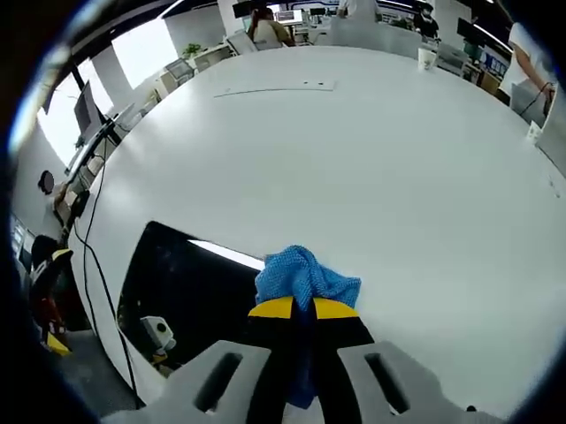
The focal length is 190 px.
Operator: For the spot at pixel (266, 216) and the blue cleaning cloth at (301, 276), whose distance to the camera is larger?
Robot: The spot at pixel (266, 216).
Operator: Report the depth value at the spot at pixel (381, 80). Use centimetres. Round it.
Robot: Approximately 32 centimetres.
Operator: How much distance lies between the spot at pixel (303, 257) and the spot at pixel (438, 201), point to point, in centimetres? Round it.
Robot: Approximately 16 centimetres.
